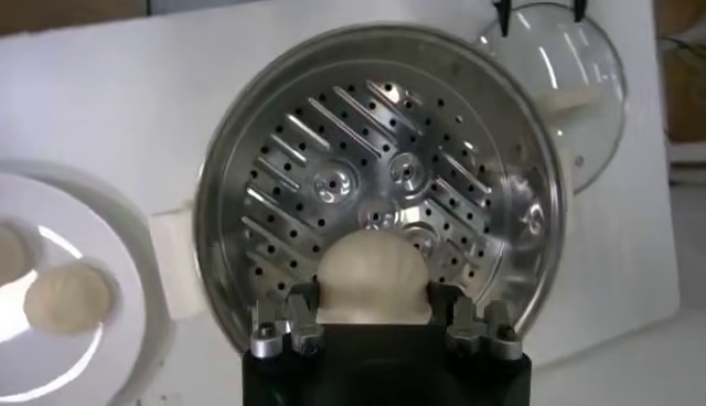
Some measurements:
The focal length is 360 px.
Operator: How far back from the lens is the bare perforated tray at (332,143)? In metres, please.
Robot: I'd estimate 0.323 metres.
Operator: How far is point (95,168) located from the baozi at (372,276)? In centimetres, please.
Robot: Looks like 37.7 centimetres.
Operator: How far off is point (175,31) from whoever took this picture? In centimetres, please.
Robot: That's 42.3 centimetres.
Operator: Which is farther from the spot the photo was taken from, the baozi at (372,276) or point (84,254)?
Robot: It's point (84,254).
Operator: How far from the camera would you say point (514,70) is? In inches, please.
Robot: 20.3 inches, roughly.
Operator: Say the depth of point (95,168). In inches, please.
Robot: Roughly 16.3 inches.
